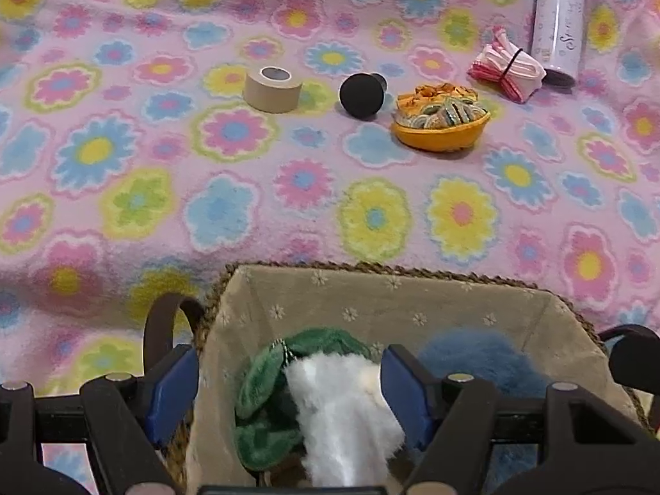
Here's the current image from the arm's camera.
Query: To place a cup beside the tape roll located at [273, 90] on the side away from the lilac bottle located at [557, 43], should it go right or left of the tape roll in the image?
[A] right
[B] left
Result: [B] left
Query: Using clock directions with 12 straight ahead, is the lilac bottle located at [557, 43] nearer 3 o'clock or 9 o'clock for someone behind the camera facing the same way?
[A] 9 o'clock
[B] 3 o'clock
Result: [B] 3 o'clock
